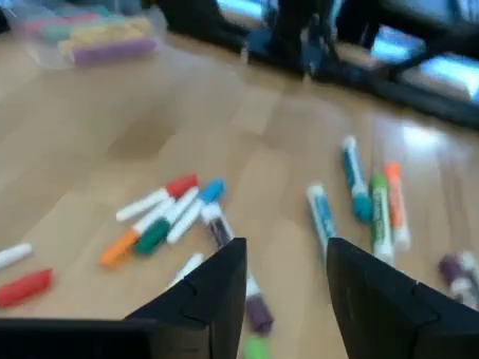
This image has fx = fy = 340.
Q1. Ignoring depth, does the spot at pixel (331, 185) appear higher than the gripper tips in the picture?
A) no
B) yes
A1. B

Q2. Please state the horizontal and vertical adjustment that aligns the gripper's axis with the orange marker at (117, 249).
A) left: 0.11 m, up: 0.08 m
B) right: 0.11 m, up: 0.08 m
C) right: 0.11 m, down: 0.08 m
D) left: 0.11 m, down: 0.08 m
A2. D

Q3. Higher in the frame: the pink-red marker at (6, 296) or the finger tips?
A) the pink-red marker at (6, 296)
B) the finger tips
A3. B

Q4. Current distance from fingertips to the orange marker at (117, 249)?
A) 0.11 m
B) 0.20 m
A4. B

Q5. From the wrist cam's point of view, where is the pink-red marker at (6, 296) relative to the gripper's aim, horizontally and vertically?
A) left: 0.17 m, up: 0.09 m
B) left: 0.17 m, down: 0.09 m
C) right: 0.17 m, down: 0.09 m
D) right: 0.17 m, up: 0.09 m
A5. B

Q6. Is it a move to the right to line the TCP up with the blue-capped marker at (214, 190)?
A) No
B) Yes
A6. A

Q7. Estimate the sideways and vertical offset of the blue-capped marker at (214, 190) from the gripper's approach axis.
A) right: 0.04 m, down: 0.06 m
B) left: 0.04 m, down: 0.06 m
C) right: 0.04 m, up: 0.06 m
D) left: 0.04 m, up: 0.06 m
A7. B

